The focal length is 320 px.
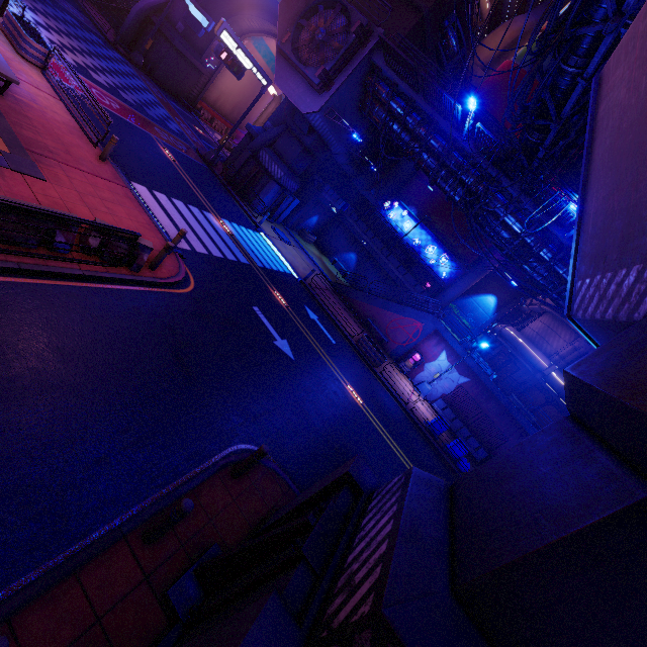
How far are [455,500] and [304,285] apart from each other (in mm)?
18524

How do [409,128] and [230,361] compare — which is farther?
[409,128]

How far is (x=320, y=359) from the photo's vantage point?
15672mm

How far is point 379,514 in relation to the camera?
14.8ft

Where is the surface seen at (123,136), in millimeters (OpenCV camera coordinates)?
(-9904, -9252, 16047)

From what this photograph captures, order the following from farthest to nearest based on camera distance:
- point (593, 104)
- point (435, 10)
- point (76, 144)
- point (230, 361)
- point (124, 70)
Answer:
point (124, 70)
point (435, 10)
point (76, 144)
point (230, 361)
point (593, 104)

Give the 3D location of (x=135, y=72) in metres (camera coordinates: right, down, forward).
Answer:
(-16.10, -21.57, 27.78)

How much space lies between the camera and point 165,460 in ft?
21.1

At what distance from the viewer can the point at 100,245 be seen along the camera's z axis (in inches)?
332

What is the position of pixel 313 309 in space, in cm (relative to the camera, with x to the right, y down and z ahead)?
(-60, -85, 2009)

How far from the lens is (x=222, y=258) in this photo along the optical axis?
49.5ft

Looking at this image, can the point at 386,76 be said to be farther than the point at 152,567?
Yes

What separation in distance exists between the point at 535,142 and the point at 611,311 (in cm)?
1543

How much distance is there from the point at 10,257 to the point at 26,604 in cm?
623

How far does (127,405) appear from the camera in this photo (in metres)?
6.61

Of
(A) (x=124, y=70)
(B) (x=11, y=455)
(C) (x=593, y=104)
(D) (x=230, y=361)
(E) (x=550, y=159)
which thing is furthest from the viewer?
(A) (x=124, y=70)

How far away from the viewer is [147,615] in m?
4.50

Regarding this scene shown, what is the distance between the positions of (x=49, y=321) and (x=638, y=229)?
10.3 meters

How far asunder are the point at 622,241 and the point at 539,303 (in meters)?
29.9

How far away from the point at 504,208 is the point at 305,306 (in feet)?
40.4

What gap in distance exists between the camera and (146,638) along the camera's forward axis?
14.2 ft

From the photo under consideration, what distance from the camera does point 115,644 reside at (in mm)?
4094

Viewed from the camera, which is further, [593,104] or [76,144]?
[76,144]
